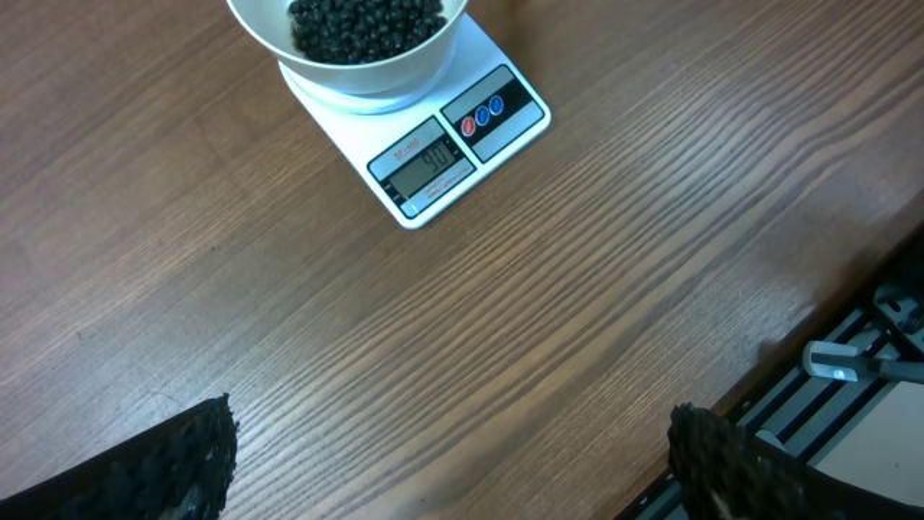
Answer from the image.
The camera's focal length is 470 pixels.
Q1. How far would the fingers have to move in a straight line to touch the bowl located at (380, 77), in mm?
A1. Approx. 264 mm.

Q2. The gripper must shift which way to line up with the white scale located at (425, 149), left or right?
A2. Left.

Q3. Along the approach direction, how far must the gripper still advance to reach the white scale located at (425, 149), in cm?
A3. Approx. 29.3 cm.

